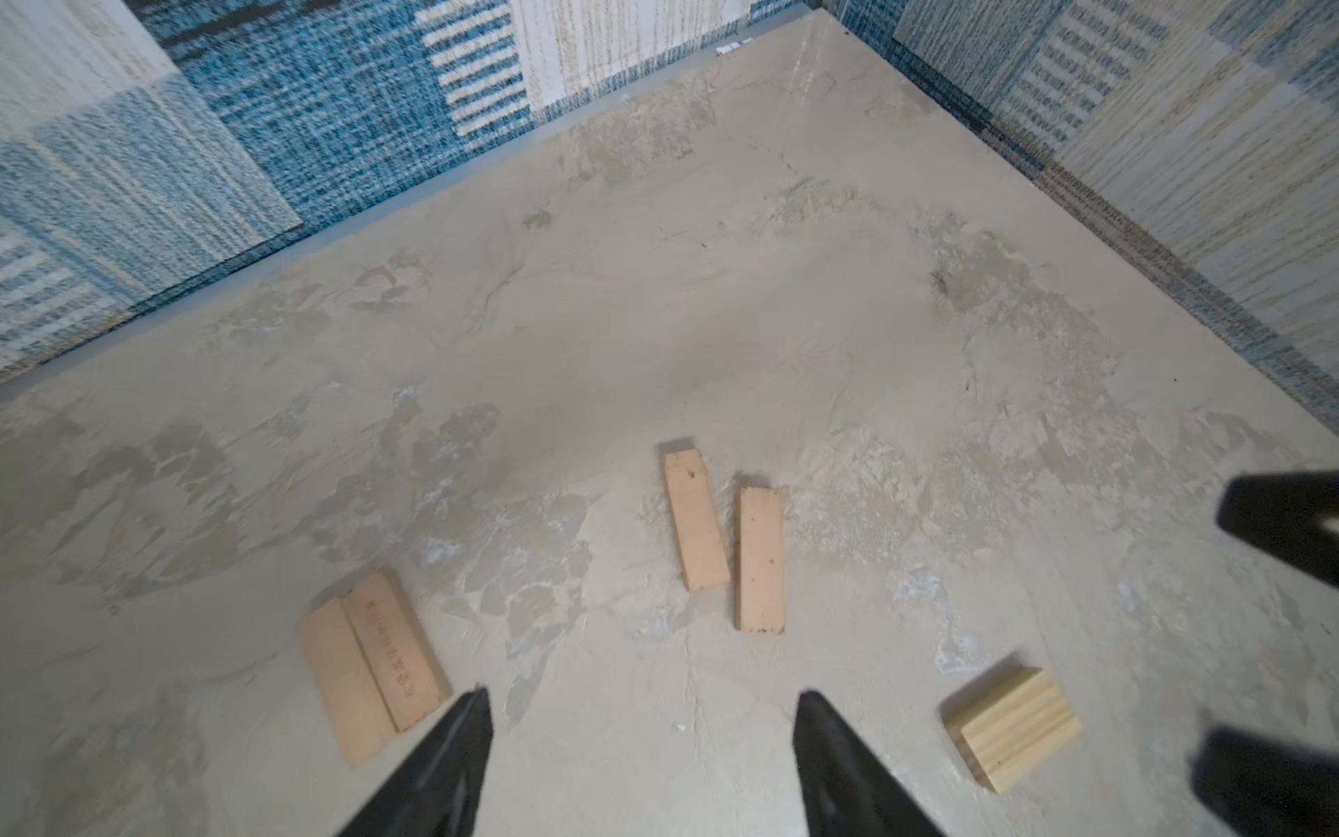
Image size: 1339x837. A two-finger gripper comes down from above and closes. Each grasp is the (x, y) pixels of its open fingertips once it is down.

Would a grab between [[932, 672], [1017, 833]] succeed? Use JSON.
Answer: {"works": true}

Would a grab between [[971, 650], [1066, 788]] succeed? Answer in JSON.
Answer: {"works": true}

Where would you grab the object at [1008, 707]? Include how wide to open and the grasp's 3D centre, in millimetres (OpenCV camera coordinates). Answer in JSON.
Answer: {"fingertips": [[973, 671], [1041, 781]], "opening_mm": 52, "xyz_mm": [194, 161, 251]}

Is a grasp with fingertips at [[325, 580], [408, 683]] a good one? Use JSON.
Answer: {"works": false, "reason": "finger_hits_object"}

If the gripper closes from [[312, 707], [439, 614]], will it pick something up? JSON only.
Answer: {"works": true}

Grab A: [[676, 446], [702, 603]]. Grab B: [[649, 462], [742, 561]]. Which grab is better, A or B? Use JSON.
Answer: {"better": "A", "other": "blocked"}

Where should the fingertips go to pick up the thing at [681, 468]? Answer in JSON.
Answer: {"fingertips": [[664, 595], [717, 452]]}

